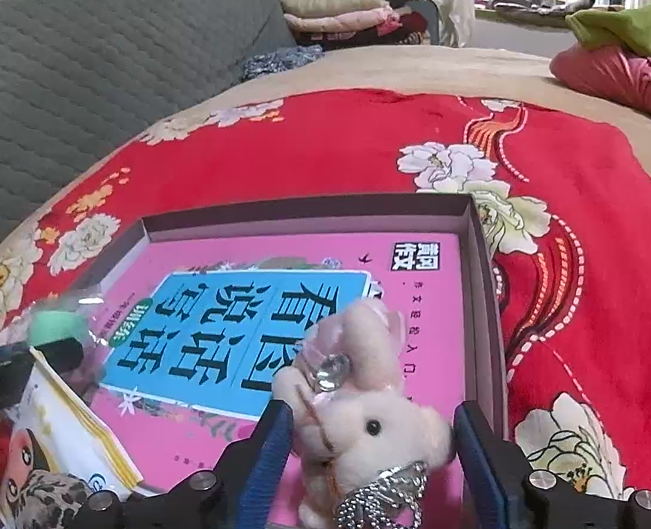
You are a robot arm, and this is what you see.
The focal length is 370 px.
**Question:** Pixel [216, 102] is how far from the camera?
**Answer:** 87.6 cm

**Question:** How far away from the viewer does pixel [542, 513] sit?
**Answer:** 5.3 cm

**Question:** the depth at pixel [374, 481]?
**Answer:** 8.9 cm

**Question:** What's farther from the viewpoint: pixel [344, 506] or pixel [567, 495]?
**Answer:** Pixel [344, 506]

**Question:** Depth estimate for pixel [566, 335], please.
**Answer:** 17.1 cm

